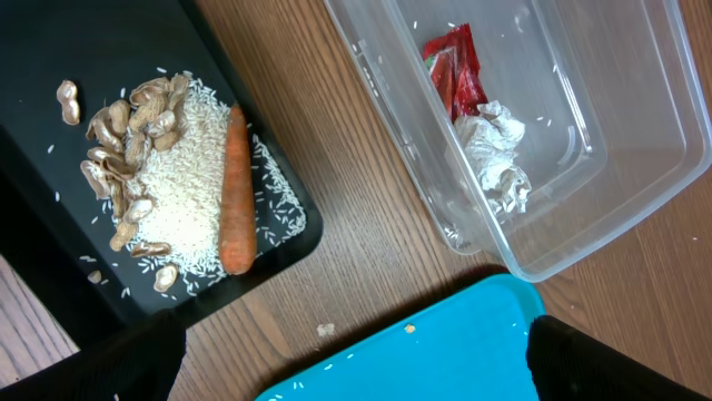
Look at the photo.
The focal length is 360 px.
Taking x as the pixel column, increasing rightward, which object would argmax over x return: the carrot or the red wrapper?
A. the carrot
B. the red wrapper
B.
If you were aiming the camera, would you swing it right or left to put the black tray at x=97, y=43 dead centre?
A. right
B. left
B.
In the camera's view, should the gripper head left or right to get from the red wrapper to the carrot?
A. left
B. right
A.
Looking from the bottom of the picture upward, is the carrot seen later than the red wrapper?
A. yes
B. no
B.
